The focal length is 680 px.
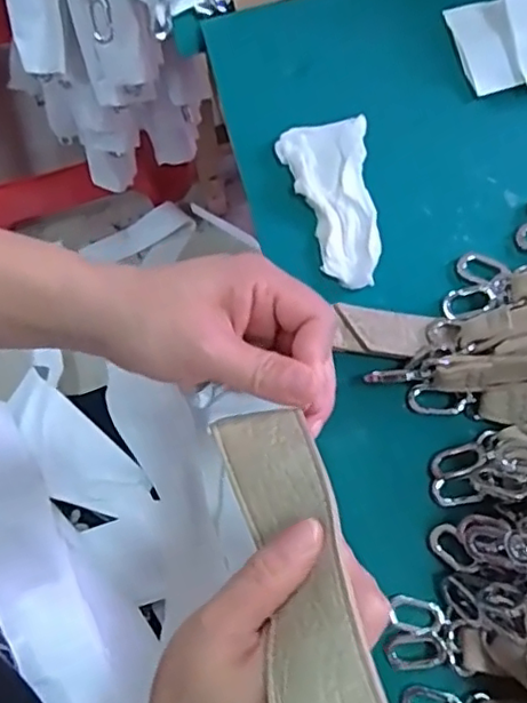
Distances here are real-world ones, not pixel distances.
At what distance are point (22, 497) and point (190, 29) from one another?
30.6 centimetres

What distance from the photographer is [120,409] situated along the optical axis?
0.482 metres

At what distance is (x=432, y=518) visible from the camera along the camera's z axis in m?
0.343

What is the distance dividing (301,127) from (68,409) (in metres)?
0.241

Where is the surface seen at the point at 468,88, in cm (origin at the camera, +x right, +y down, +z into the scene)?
(11.9, -14.9, 40.7)

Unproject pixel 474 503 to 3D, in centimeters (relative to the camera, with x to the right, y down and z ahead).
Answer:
(10.9, 8.0, 33.9)

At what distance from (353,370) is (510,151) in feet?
0.519

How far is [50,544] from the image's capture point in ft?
1.316

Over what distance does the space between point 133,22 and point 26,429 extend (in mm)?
309

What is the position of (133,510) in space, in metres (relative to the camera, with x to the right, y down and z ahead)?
(-0.089, 0.111, 0.455)

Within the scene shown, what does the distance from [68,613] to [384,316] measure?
9.44 inches

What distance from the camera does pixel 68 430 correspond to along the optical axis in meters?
0.467

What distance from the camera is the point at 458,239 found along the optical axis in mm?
387

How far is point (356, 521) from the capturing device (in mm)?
351

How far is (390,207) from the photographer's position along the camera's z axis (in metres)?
0.390

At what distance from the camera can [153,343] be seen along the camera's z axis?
294 millimetres

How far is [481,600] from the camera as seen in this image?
30.4 centimetres

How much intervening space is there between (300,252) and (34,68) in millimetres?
331
